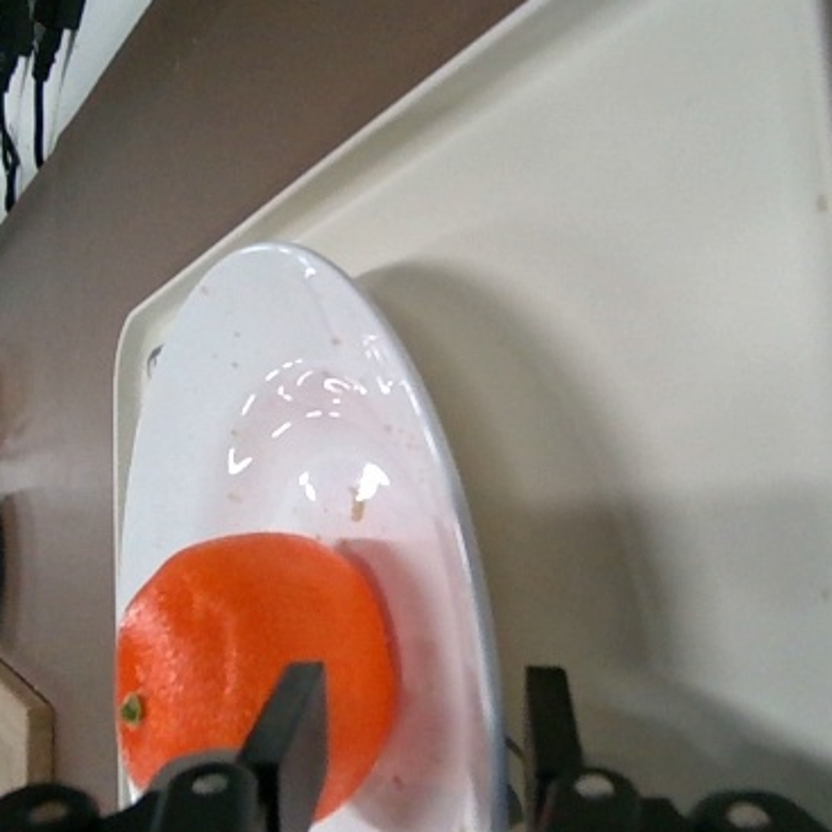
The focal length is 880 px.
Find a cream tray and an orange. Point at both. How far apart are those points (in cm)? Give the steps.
Cream tray: at (660, 304), depth ≈ 16.9 cm
Orange: at (257, 669), depth ≈ 19.3 cm
Gap across the image ≈ 11.5 cm
Depth gap = 19.3 - 16.9 = 2.4 cm
Total distance = sqrt(gap across the image^2 + depth gap^2) = sqrt(11.5^2 + 2.4^2) = 11.7 cm
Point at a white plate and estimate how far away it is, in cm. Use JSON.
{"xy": [300, 420], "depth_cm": 25.6}
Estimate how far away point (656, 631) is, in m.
0.167
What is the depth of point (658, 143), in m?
0.171
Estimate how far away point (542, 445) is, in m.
0.194
